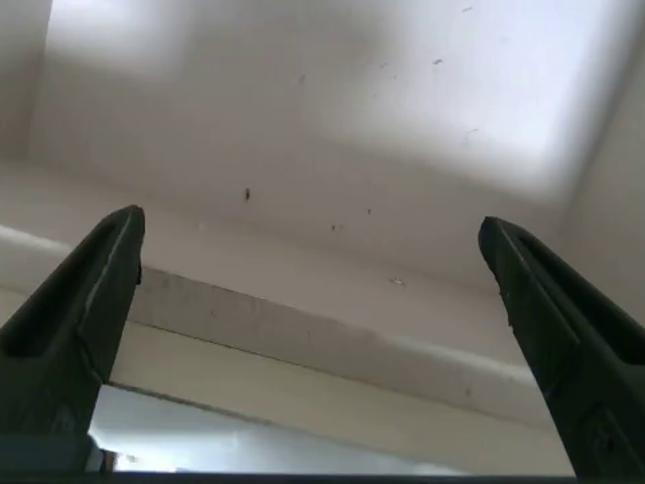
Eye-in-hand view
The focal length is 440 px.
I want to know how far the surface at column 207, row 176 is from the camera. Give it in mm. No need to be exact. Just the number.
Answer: 247
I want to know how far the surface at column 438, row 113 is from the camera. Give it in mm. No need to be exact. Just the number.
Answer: 253
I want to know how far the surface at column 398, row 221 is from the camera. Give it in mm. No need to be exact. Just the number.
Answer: 264
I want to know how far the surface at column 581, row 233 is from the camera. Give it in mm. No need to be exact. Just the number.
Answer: 257
